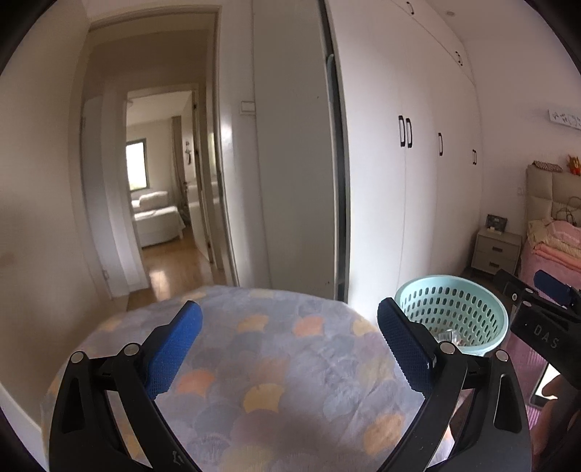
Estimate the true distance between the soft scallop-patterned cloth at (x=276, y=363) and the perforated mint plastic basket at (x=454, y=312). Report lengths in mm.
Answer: roughly 464 mm
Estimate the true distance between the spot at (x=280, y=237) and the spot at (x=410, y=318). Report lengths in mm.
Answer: roughly 678 mm
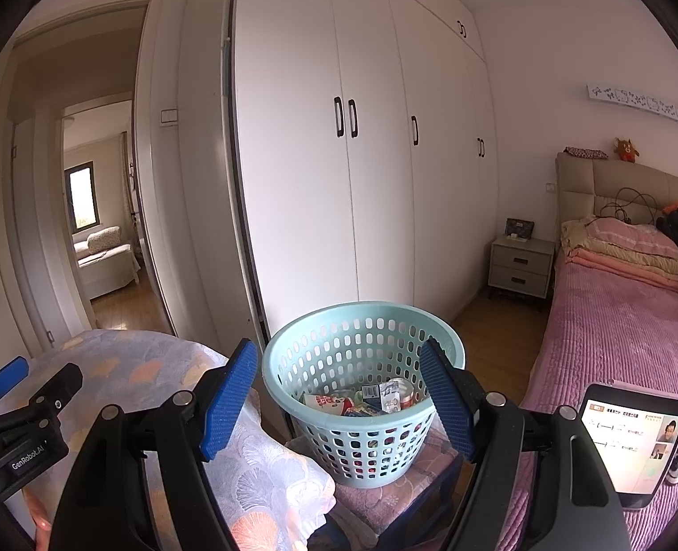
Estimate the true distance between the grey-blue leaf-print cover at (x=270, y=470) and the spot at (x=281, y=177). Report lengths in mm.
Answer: roughly 584 mm
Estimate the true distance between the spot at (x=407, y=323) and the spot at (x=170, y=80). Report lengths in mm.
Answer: roughly 1233 mm
